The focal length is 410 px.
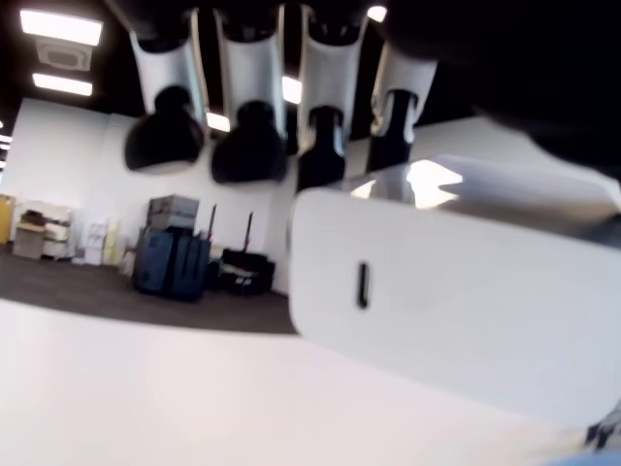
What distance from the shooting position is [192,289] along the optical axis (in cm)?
471.5

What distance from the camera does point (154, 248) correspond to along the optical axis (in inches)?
177.88

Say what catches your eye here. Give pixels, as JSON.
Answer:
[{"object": "charger", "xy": [457, 262]}]

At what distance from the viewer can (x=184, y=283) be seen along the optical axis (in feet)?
15.240
